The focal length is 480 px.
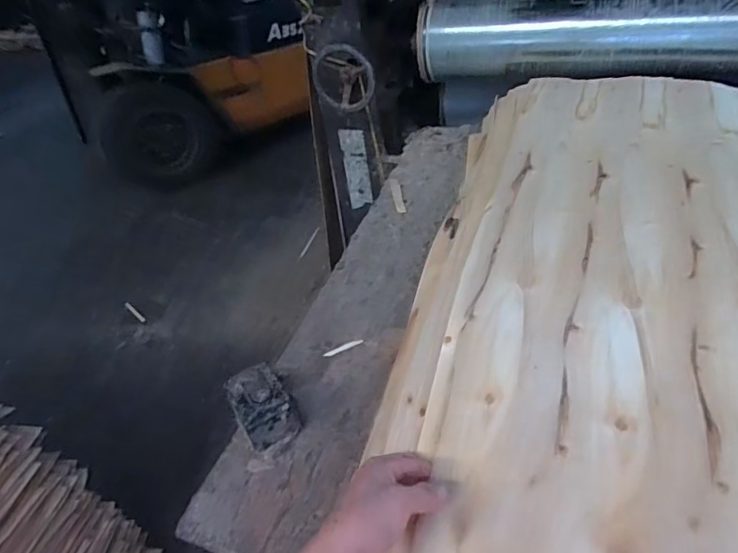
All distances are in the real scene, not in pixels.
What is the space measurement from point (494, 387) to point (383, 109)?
1081 millimetres

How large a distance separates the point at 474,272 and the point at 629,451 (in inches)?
11.52

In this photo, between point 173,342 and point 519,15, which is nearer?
point 519,15

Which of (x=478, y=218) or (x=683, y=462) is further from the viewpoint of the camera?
(x=478, y=218)

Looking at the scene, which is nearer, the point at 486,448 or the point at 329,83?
the point at 486,448

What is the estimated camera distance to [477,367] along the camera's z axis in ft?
1.700

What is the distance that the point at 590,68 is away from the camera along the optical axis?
1.151 meters

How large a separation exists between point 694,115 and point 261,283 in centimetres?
183.0

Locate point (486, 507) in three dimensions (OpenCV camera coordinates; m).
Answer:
(0.100, 0.196, 0.401)

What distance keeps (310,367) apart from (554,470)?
459mm

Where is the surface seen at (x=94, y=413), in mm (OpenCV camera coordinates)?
(-947, 478, 1764)

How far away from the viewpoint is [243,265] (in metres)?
2.341

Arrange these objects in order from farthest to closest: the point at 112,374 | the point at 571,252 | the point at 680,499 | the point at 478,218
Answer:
the point at 112,374, the point at 478,218, the point at 571,252, the point at 680,499

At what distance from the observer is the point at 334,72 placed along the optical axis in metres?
1.191

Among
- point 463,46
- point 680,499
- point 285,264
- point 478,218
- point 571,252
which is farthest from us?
point 285,264

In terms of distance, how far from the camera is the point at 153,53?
8.251ft

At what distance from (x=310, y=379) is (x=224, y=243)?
182.7 centimetres

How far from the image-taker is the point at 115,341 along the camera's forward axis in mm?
1999

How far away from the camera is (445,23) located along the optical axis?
4.042 feet

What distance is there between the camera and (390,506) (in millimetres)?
358

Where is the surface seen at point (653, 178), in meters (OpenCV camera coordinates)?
(0.463, -0.160, 0.749)

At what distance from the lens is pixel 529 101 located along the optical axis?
1.030 m

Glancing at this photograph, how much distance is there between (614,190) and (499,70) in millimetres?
654
